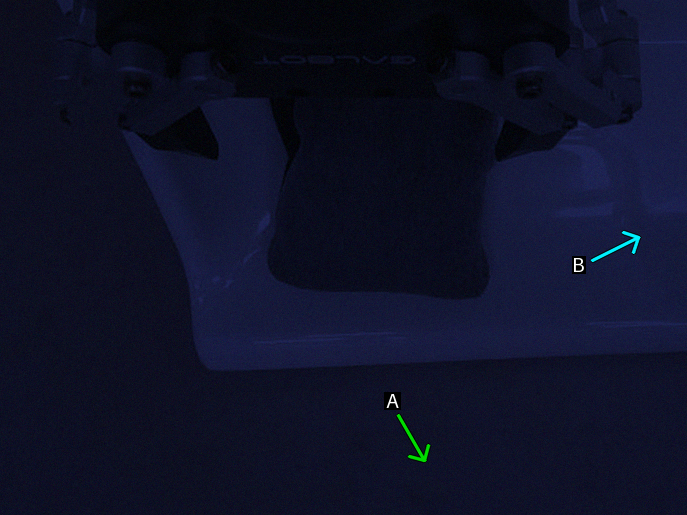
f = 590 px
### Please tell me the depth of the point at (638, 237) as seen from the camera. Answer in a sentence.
The photo places the point at (638, 237) at a depth of 27.4 centimeters.

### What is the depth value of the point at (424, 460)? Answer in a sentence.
As far as I can tell, the point at (424, 460) is 25.6 centimeters from the camera.

